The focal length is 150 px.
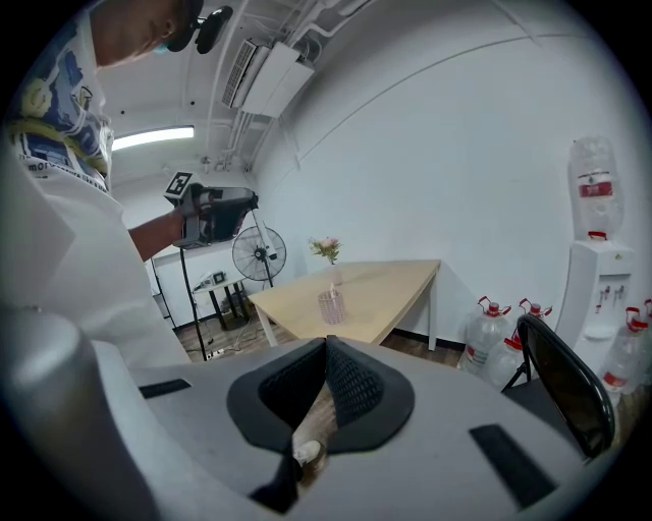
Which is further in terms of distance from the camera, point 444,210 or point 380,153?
point 380,153

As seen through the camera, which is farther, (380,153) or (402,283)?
(380,153)

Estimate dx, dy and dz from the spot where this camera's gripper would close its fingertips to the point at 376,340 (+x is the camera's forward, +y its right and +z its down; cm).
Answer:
(27.4, 14.2, 16.6)

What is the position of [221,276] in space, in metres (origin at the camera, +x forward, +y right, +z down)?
(2.194, -1.692, 0.264)

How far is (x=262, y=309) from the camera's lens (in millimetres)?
754

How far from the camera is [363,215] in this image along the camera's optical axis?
132.6 cm

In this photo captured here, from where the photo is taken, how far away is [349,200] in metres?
1.397

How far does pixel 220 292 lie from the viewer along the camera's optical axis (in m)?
2.624

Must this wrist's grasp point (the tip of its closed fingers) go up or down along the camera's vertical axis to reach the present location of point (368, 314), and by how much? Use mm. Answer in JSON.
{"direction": "down", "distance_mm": 135}

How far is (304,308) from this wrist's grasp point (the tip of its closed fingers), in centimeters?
58.9

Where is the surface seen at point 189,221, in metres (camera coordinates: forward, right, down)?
(0.230, -0.258, -0.073)

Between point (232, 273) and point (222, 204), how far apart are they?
3231mm

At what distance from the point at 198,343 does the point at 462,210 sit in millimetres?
3293

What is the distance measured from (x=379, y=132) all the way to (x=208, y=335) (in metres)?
3.336

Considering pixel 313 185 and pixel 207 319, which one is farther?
pixel 207 319

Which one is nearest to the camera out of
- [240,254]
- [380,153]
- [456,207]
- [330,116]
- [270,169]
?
[456,207]

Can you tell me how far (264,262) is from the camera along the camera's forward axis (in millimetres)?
2170

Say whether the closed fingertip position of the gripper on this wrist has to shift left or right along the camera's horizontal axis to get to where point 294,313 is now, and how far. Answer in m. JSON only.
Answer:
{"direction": "left", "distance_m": 0.129}

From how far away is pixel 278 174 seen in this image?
7.506ft

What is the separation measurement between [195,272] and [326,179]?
9.655 ft

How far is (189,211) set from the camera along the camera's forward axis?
223 mm

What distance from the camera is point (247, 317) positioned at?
7.645 feet

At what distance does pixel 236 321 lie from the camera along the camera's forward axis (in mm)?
2347

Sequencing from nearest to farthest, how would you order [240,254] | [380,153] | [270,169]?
[380,153] < [240,254] < [270,169]

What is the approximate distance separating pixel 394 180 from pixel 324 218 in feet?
2.884

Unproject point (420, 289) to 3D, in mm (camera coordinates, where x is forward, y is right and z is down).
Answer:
(607, 407, 129)

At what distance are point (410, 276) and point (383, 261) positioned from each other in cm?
51.1
